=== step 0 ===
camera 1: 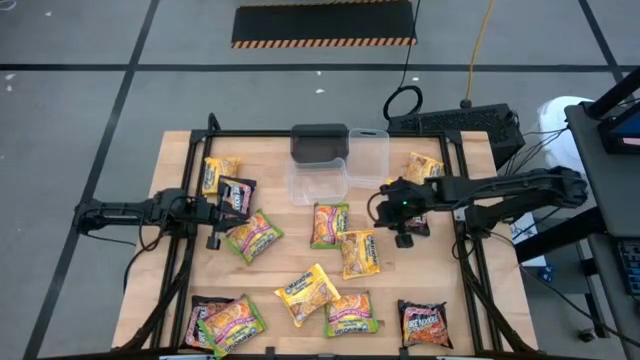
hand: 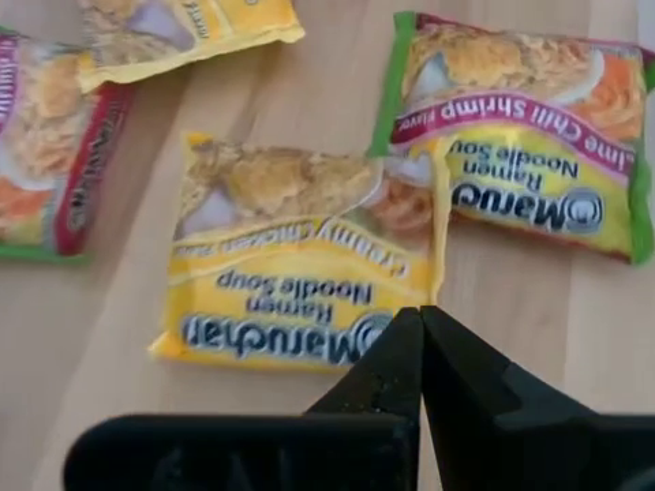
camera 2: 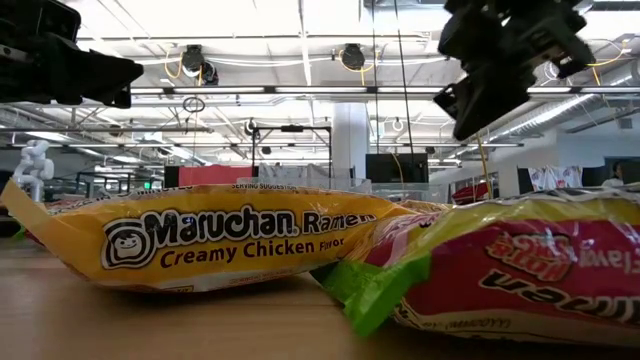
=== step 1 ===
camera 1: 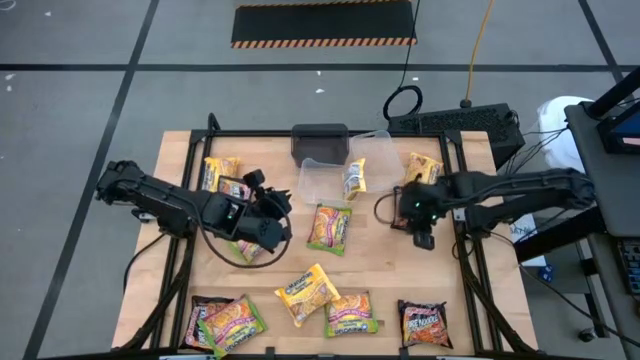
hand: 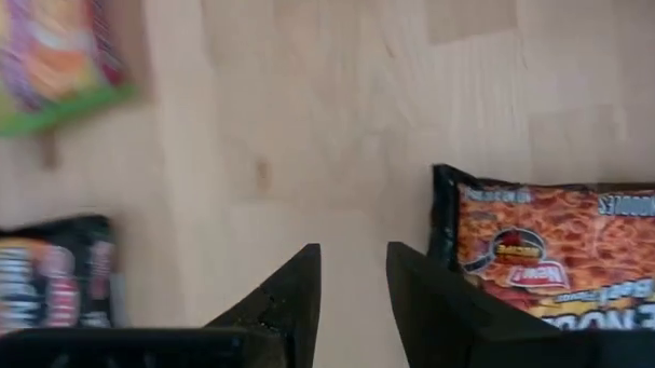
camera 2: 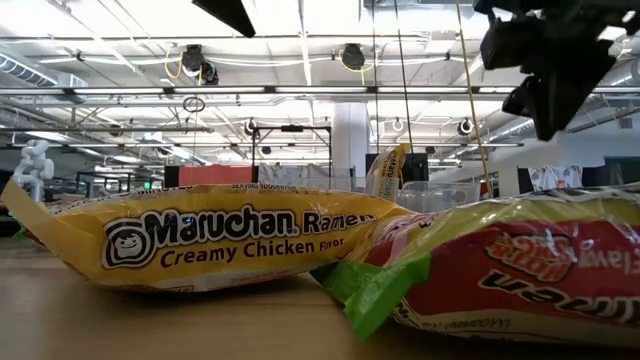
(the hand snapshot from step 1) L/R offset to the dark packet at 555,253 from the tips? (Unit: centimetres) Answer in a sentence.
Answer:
The lateral offset of the dark packet at 555,253 from the gripper fingertips is 10.3 cm right.
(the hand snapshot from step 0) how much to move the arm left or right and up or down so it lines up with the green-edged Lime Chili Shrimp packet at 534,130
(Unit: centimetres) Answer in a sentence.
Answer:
To aim the arm at the green-edged Lime Chili Shrimp packet at 534,130, jog it 6.6 cm right and 3.5 cm up.
